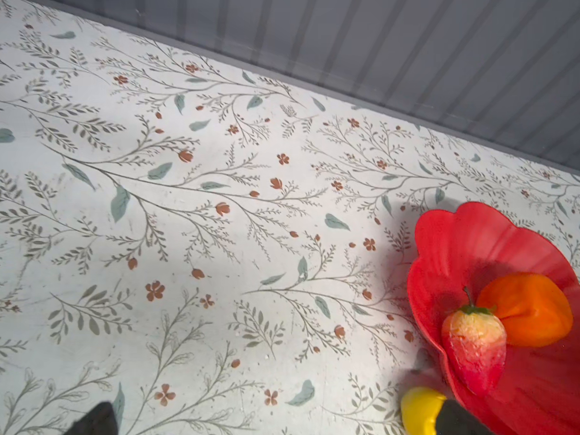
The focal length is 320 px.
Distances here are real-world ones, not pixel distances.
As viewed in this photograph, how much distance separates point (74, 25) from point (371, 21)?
394mm

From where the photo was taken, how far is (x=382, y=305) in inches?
13.36

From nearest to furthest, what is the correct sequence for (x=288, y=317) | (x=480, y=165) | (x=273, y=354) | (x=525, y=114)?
1. (x=273, y=354)
2. (x=288, y=317)
3. (x=480, y=165)
4. (x=525, y=114)

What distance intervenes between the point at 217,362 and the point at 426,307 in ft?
0.726

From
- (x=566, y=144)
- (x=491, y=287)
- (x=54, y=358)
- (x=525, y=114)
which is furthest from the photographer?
(x=566, y=144)

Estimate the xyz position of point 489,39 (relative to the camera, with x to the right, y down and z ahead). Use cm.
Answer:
(28.2, -23.6, 48.7)

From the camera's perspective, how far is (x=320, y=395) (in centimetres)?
27.2

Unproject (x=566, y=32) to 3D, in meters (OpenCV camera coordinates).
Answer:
(0.381, -0.238, 0.478)

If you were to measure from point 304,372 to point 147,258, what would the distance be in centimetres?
16.9

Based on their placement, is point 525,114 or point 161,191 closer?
point 161,191

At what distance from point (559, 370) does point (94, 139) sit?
0.544m

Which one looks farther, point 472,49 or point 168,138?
point 472,49

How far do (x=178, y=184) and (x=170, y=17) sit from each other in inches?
10.95

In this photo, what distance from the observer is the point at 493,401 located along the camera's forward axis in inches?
12.55

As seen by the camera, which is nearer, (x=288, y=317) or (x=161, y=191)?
(x=288, y=317)

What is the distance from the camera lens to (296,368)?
278mm

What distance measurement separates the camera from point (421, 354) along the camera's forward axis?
32.4 centimetres

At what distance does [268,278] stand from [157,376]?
4.91 inches

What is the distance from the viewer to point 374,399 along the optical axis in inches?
11.24

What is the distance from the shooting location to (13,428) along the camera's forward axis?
0.198m

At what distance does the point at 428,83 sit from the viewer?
543 millimetres

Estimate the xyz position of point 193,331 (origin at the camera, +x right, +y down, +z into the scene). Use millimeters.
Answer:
(-82, 90, 266)

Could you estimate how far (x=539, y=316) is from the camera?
313 millimetres
